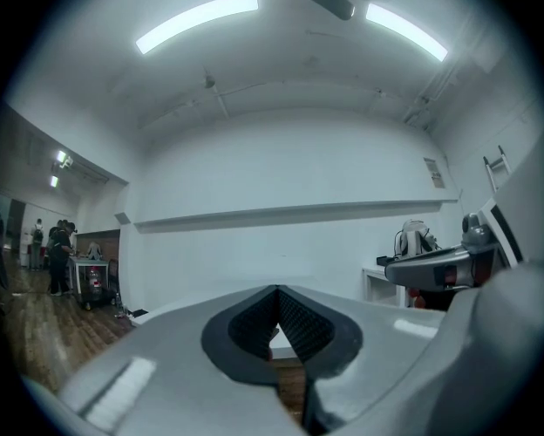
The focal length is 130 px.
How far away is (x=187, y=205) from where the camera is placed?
134.6 cm

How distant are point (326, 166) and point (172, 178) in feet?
6.22

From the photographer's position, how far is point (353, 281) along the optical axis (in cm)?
116.0

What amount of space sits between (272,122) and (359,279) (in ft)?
7.05

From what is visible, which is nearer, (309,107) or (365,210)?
(365,210)

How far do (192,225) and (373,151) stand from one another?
7.973 feet

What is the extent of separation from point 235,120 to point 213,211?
133.3cm

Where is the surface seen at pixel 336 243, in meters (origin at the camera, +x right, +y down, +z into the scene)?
(0.660, 0.265, 1.261)

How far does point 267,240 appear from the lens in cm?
132.9

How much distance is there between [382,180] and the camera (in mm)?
1233

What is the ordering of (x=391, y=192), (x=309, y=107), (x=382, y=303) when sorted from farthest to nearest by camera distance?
(x=309, y=107) → (x=391, y=192) → (x=382, y=303)

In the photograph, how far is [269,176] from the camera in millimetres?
1333

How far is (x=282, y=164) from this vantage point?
135.7 cm

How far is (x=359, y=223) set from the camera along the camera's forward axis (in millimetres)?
1281

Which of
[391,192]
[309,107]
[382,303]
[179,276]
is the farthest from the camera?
[309,107]

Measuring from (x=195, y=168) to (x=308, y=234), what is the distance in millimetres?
1525

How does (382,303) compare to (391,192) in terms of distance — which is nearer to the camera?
(382,303)

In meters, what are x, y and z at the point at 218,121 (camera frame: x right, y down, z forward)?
(-0.791, -1.415, 1.618)

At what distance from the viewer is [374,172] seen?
126.0cm

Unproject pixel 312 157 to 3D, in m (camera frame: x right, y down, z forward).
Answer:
(0.445, -0.674, 1.350)

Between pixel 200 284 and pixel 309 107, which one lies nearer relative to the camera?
pixel 200 284

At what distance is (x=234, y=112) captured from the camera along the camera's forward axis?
1.57 m

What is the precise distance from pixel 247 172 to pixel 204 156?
0.66 metres
